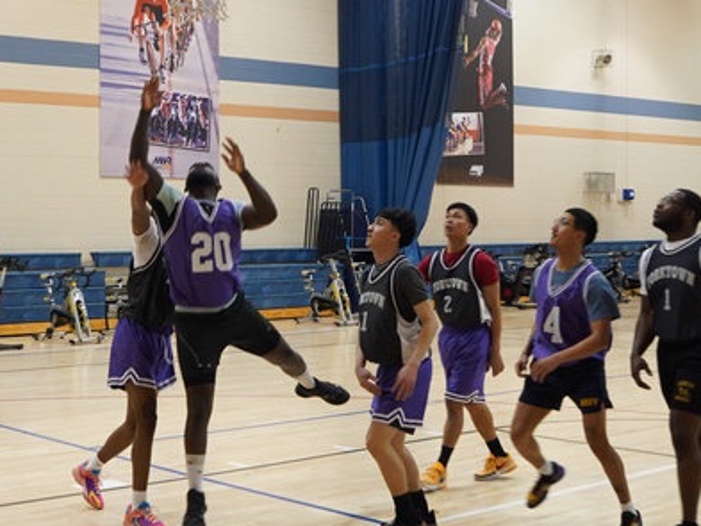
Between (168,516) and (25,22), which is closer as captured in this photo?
(168,516)

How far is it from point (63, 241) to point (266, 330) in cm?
1167

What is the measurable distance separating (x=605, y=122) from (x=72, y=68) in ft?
42.5

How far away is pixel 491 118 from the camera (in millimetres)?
22854

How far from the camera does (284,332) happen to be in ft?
56.0

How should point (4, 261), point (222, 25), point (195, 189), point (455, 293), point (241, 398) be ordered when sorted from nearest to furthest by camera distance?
point (195, 189), point (455, 293), point (241, 398), point (4, 261), point (222, 25)

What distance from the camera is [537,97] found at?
23800 mm

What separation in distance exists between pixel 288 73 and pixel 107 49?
3775 millimetres

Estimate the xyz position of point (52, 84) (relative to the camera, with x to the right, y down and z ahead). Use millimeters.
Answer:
(-4412, -2645, 16442)

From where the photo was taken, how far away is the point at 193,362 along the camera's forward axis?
543 centimetres

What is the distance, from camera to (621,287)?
23.6 metres

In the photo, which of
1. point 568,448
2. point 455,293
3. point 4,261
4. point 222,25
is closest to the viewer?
point 455,293

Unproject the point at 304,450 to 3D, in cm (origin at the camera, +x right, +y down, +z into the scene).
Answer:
(-33, 128, 797)

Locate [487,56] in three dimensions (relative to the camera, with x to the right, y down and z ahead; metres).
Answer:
(2.65, -4.08, 22.82)

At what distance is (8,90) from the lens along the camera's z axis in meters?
15.9

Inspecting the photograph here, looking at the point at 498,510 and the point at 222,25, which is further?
the point at 222,25

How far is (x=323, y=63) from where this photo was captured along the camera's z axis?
20.5 metres

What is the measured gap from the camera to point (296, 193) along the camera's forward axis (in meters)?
20.2

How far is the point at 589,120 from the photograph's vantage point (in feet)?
82.0

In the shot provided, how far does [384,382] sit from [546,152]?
1931cm

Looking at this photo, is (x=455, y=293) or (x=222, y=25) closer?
(x=455, y=293)

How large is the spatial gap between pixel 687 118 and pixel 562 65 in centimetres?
464

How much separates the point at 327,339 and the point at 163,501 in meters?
9.78
